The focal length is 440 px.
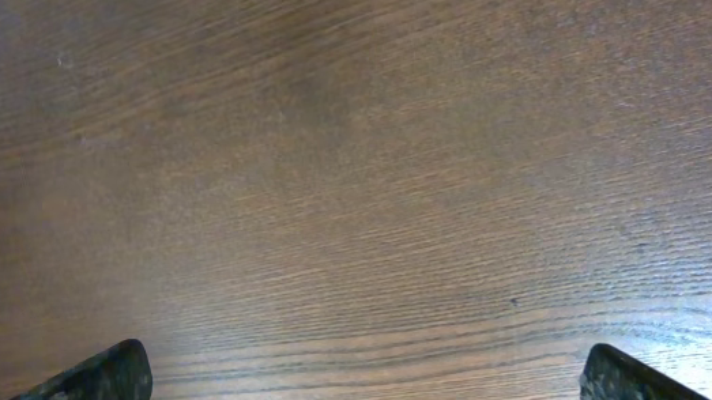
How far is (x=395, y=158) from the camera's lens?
221mm

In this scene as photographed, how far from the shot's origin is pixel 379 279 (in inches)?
9.09

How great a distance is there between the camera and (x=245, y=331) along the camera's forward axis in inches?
10.03

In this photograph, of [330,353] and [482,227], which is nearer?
[482,227]

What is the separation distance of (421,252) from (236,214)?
0.104 m

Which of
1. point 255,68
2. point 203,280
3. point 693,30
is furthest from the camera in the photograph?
point 203,280

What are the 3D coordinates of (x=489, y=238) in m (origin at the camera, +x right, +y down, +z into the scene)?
(0.065, 0.019, 0.214)

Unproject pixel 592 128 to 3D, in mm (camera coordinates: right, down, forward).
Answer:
(107, -32, 197)

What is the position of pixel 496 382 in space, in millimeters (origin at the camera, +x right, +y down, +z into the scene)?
(72, 94, 221)

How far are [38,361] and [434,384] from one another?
266mm

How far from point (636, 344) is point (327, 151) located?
0.176 metres

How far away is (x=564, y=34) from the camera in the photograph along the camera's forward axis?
196 mm

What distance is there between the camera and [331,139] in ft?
0.749

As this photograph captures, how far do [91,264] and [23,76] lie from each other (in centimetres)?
12.1

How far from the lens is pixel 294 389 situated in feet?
0.825

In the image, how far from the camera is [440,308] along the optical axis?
22.4 cm

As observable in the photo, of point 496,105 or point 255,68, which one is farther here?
point 255,68

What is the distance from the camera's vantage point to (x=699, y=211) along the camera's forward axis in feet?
0.623

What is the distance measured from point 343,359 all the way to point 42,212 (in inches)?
8.33

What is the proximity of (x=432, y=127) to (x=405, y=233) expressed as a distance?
0.054 m

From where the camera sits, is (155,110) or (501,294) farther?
(155,110)

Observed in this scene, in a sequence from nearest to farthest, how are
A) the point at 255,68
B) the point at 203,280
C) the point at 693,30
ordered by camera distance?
the point at 693,30 → the point at 255,68 → the point at 203,280

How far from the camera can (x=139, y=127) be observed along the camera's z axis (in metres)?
0.256
